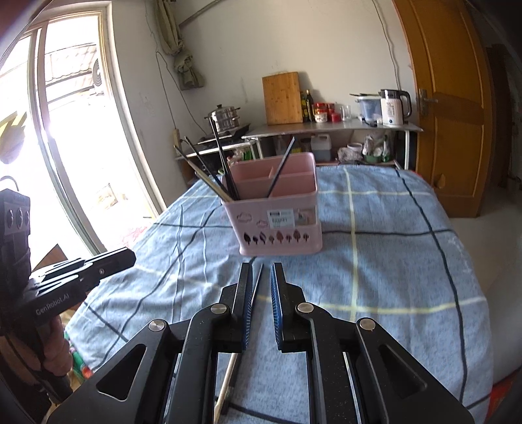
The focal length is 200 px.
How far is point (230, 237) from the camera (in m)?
0.409
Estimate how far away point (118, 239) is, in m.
2.050
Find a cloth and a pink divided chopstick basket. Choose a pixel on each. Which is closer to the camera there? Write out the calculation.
Cloth: at (392, 262), depth: about 25.3 cm
Pink divided chopstick basket: at (280, 224), depth: about 30.7 cm
Comparison: 25.3 < 30.7
Closer: cloth
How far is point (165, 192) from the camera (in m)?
1.516
